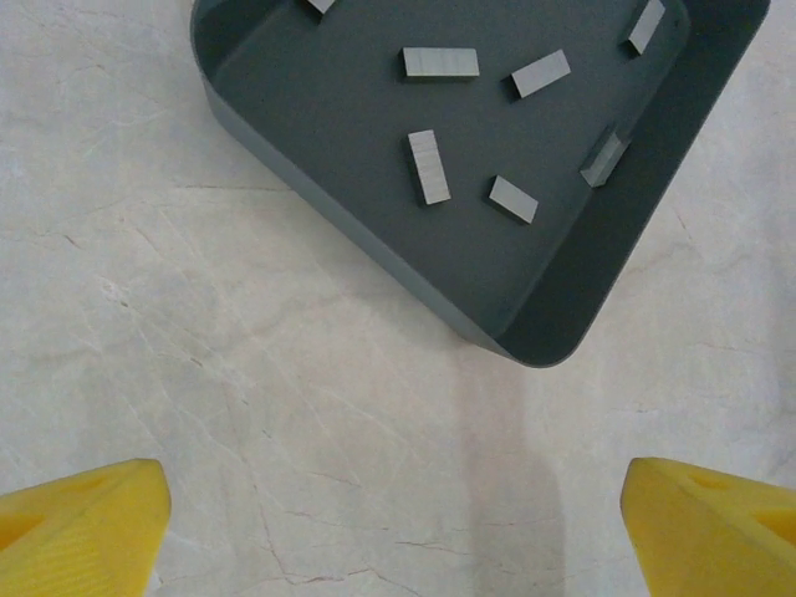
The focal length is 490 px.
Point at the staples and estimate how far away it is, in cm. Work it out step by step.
Position in the image: (440, 64)
Edge pixels: (440, 49), (440, 81)
Apparent size = 81 - 49 = 32 px
Real size ~ 1.4 cm
Depth = focal length * real size / apparent size = 490 * 1.4 / 32 = 21.4 cm
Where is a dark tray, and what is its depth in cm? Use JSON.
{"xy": [536, 330], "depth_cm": 22.2}
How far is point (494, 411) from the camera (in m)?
0.234
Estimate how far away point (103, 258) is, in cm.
17.0
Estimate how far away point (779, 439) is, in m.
0.325
